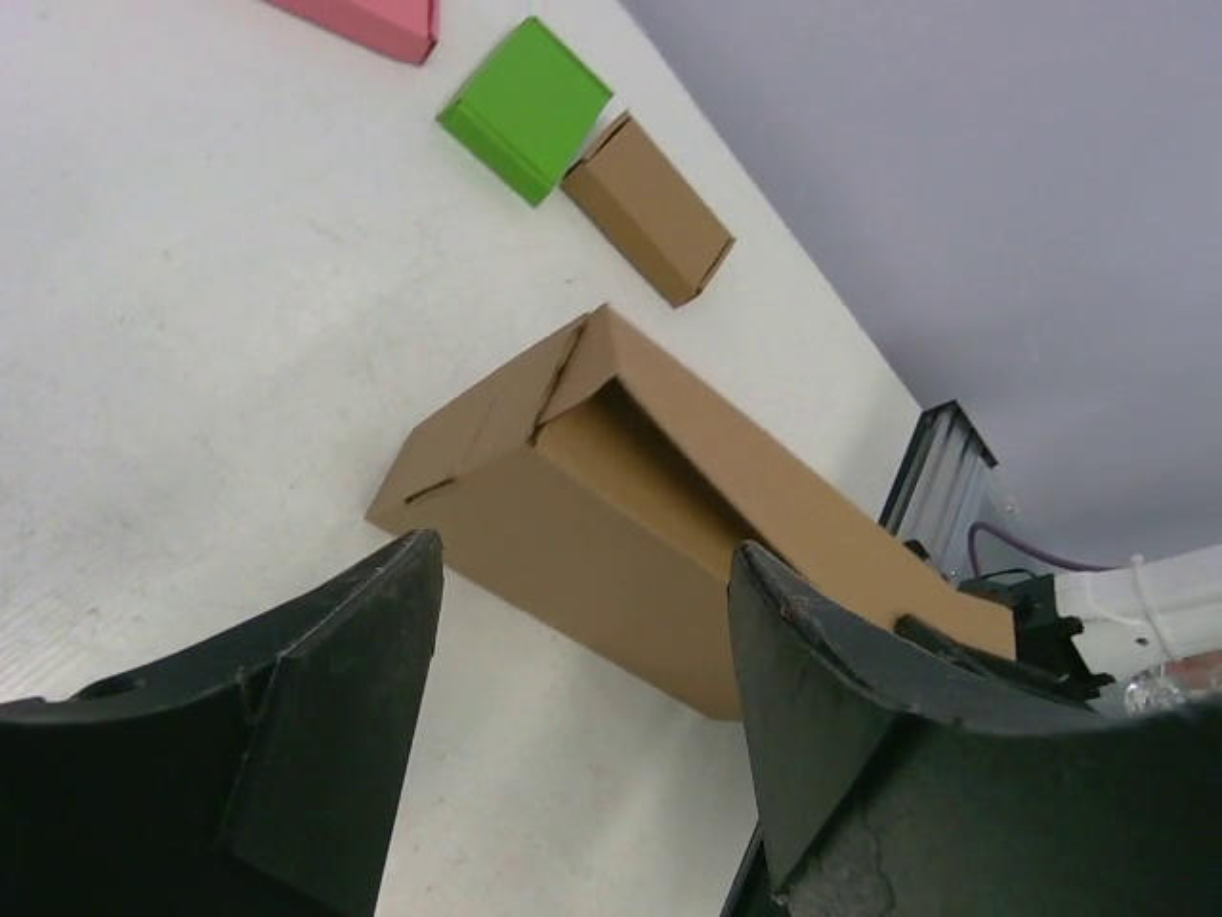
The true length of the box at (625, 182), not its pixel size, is 130 mm.
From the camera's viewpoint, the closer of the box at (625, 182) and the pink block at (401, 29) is the pink block.
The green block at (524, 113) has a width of 85 mm.
